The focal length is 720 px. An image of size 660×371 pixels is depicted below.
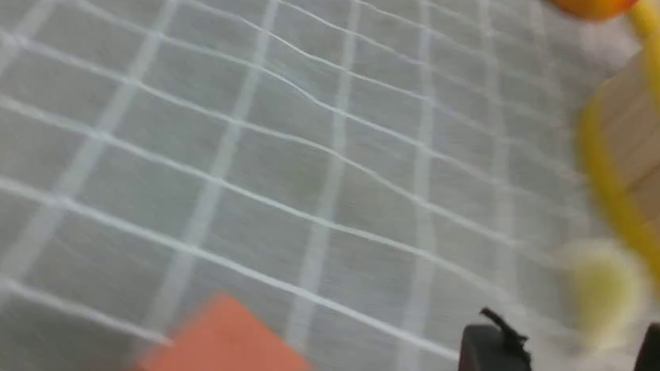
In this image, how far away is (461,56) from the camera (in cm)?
47.7

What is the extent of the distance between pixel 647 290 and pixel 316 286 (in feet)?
0.622

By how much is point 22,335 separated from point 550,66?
44.1 centimetres

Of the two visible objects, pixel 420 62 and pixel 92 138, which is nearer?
pixel 92 138

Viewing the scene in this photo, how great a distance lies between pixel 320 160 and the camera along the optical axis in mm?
327

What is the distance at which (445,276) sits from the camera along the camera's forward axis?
1.071 feet

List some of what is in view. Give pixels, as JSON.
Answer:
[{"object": "blurred green dumpling", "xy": [603, 288]}]

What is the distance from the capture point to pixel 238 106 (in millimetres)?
322

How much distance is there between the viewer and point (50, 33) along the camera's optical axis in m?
0.293

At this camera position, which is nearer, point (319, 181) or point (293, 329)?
point (293, 329)

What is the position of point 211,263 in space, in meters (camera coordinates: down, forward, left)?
(0.028, 0.252, 0.042)

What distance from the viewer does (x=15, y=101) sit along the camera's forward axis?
25.6cm

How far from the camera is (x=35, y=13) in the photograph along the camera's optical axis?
0.979 ft

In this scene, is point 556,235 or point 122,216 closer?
point 122,216

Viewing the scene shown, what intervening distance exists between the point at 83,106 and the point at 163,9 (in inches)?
3.65

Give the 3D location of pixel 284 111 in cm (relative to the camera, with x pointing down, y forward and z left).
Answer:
(-3.5, 33.7, 2.2)

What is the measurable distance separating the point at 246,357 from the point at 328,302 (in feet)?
0.301

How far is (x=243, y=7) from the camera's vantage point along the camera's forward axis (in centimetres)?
38.3
